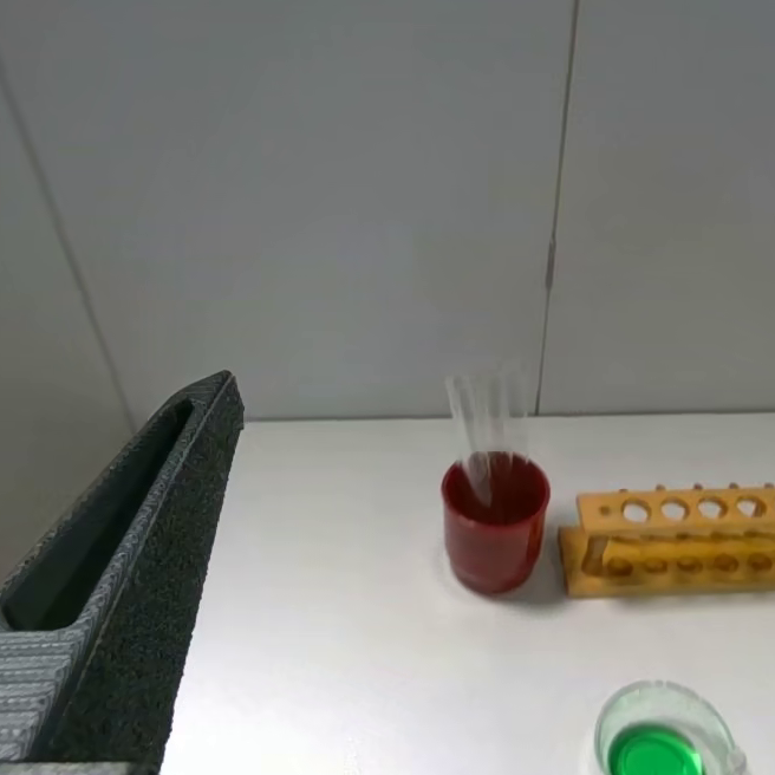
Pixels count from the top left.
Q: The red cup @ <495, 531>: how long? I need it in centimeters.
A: about 10.9 cm
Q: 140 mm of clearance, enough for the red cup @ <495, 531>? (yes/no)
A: yes
